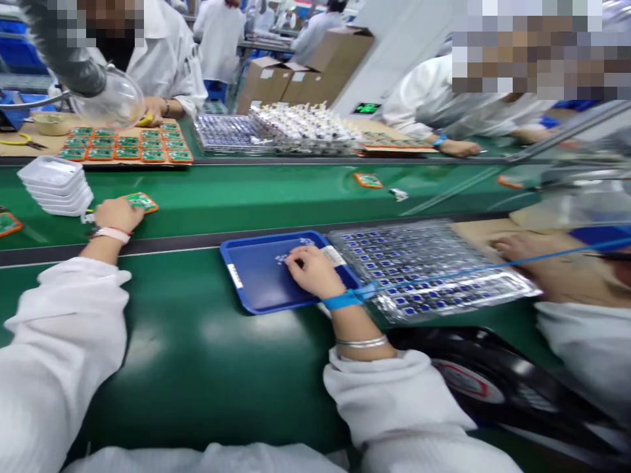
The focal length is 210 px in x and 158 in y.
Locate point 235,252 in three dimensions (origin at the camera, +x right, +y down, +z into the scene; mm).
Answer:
(-128, 38, 352)

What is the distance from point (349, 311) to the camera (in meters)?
0.339

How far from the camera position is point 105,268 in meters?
0.185

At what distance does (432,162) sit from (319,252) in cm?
99.9

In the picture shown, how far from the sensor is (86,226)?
0.249 m

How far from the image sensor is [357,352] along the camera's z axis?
329mm

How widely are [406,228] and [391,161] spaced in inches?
22.54

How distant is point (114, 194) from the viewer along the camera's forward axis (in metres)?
0.512

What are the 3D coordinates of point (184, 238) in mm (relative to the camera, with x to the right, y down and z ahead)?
(-224, 4, 331)

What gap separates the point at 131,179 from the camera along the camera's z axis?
20.55 inches

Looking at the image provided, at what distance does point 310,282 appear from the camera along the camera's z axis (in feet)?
1.172

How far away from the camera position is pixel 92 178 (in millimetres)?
438

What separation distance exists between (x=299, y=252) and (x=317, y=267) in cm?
5.7

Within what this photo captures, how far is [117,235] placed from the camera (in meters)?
0.214

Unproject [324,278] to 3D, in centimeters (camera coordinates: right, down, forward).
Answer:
(1.2, 8.4, 36.0)

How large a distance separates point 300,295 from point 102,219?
1.229 ft
